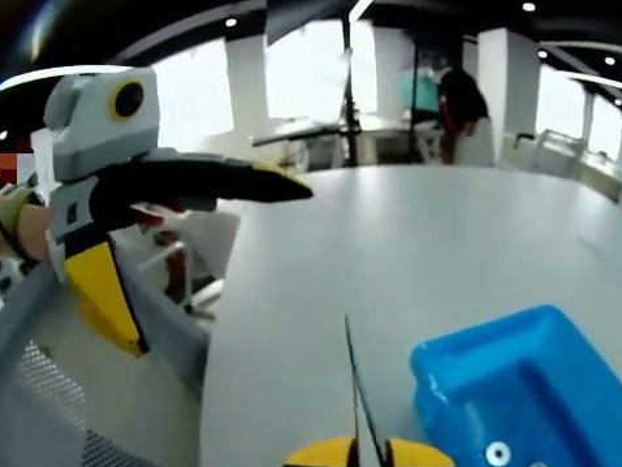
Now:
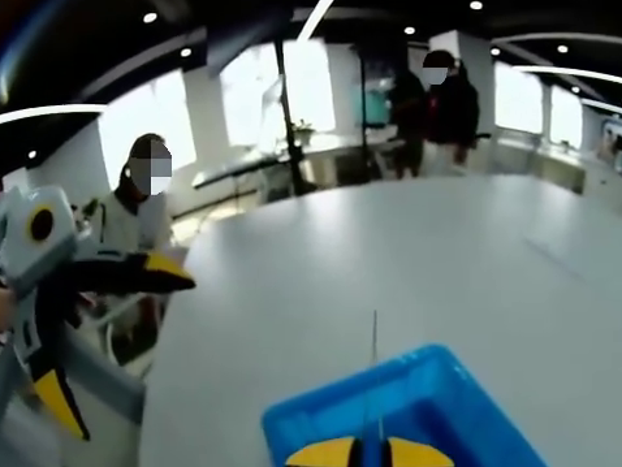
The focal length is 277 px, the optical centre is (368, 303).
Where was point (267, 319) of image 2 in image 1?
[356, 273]
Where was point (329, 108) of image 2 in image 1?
[374, 90]
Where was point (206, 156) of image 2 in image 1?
[245, 125]
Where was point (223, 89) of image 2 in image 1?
[265, 61]
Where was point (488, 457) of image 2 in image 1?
[586, 410]
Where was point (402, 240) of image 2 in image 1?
[475, 219]
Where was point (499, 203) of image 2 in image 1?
[553, 201]
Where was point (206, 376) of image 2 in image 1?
[290, 324]
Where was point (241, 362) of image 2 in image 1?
[333, 312]
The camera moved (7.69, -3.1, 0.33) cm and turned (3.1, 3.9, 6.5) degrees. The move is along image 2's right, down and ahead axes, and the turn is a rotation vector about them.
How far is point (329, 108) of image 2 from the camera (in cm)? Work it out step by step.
Match in image 1: (374, 90)
Lens distortion: too large to triangulate
Depth by eye ≈ 323.9 cm
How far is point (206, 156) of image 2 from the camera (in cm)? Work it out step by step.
Match in image 1: (245, 125)
Lens distortion: too large to triangulate
Depth by eye ≈ 309.8 cm
